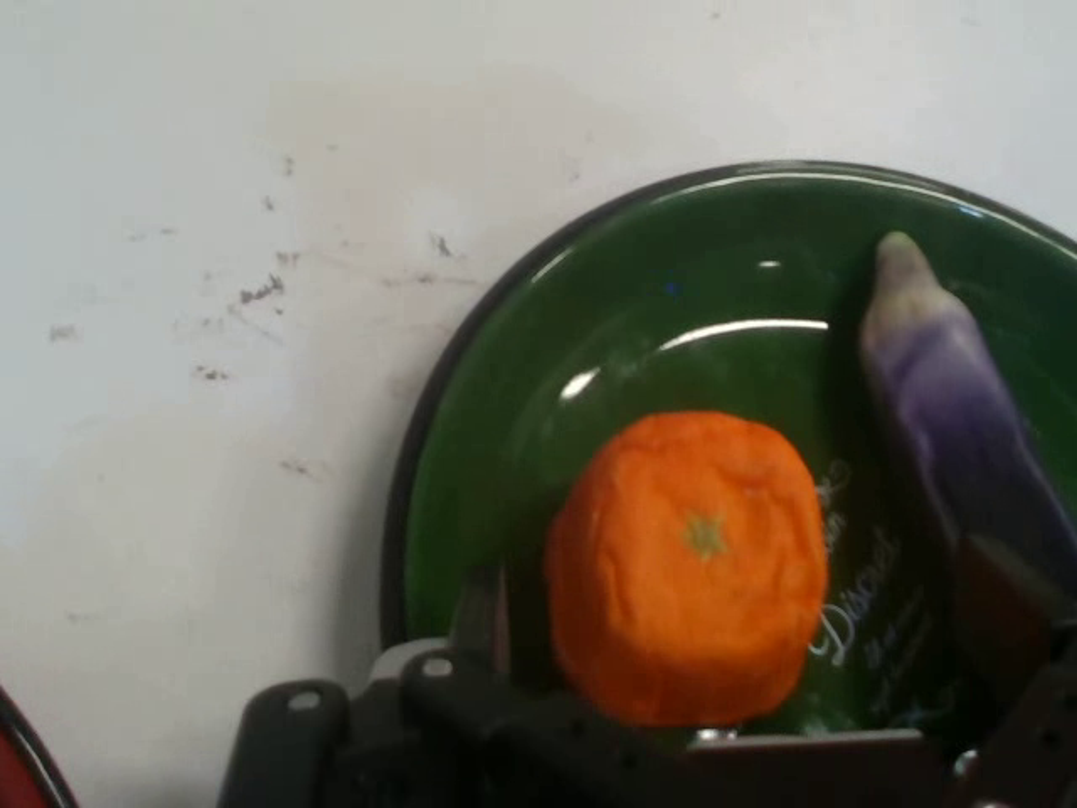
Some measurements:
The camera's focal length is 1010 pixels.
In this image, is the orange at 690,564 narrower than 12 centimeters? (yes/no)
yes
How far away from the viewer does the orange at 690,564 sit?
It's 0.197 meters away.
